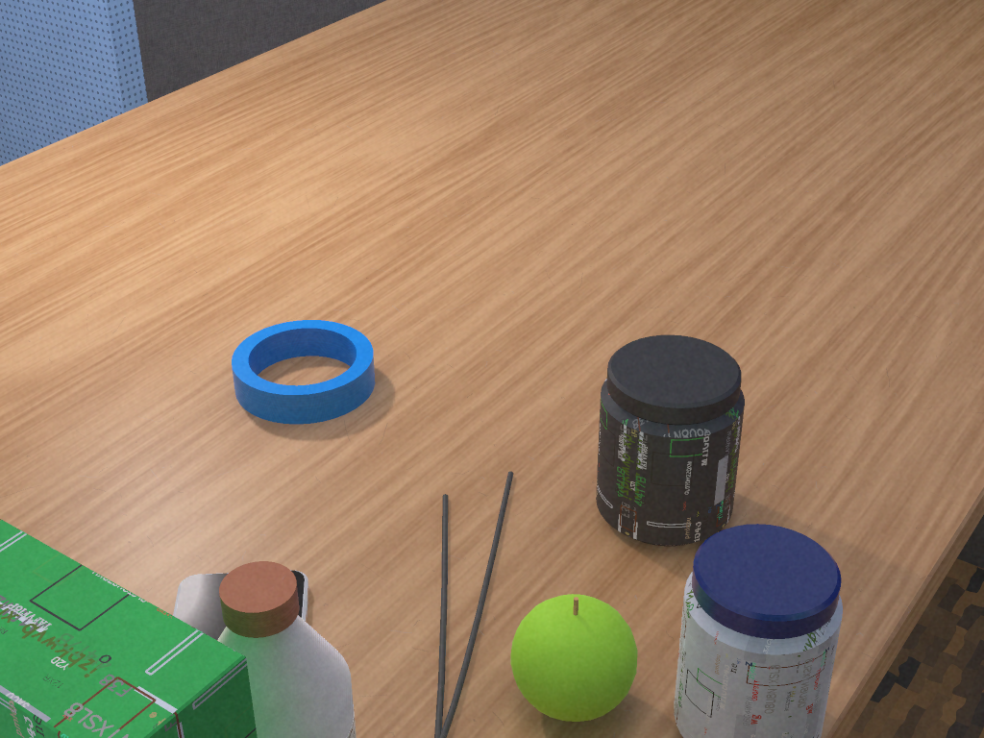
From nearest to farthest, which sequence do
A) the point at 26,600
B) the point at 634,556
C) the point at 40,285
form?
the point at 26,600, the point at 634,556, the point at 40,285

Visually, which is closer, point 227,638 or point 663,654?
point 227,638

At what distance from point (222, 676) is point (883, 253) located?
0.836 meters

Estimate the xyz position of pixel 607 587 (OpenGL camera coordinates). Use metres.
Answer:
(0.067, -0.127, -0.808)

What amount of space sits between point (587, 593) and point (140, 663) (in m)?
0.389

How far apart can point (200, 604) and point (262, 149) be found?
65.3 centimetres

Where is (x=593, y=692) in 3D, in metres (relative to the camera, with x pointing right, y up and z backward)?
(0.050, -0.160, -0.689)

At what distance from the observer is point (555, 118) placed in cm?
139.7

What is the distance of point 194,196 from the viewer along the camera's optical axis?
4.104 feet

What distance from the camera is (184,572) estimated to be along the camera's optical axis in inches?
32.34

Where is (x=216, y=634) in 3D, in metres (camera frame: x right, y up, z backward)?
(-0.152, -0.146, -0.765)

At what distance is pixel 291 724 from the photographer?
0.546 metres

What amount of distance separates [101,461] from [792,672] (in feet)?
1.590

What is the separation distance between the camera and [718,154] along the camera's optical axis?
132.2 cm

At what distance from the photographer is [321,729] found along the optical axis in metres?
0.552

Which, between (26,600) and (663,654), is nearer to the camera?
(26,600)

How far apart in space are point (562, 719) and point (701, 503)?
174 millimetres

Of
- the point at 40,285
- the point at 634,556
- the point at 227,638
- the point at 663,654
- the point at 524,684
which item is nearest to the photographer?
the point at 227,638

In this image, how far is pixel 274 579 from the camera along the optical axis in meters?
0.546

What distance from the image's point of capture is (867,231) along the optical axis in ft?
3.891

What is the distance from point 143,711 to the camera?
0.438 metres

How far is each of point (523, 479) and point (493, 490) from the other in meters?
0.022
